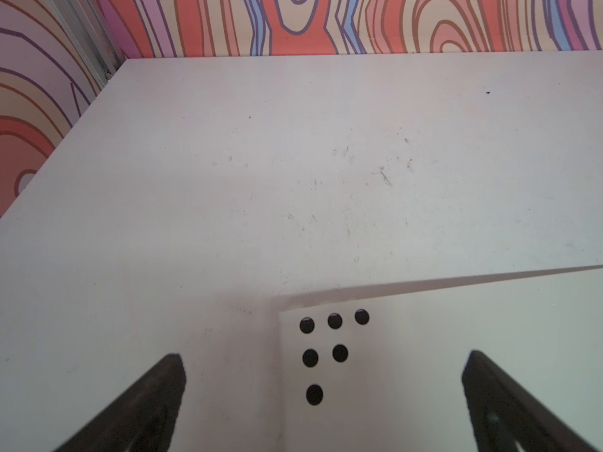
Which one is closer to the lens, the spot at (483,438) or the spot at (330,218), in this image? spot at (483,438)
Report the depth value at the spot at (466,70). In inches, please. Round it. 12
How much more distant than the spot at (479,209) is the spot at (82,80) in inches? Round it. 7
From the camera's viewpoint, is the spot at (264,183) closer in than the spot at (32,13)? yes
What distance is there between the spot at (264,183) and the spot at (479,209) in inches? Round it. 7
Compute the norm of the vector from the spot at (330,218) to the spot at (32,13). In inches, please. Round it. 16
